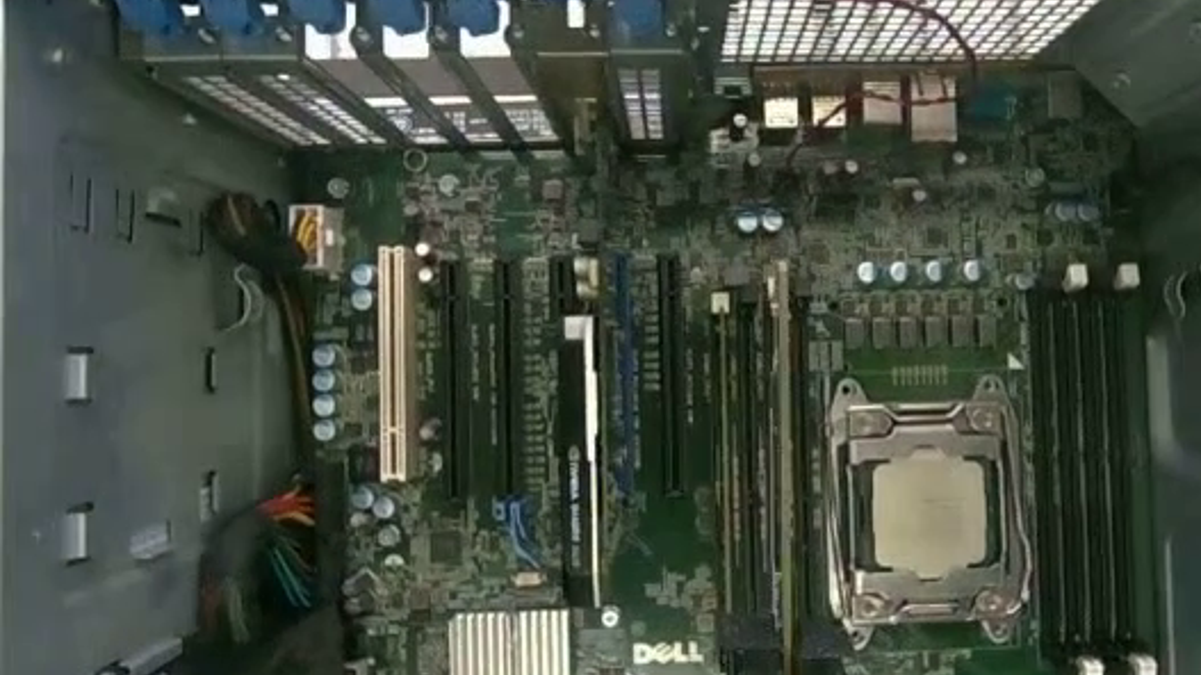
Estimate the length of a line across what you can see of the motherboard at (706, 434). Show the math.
Actual size: about 31.4 cm
Edge pixels: (319, 455), (1140, 412)
Size in the image = sqrt((1140 - 319)^2 + (455 - 412)^2) = 822 px
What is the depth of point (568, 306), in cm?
33.7
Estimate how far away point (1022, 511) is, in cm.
34.8
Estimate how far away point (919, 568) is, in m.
0.340
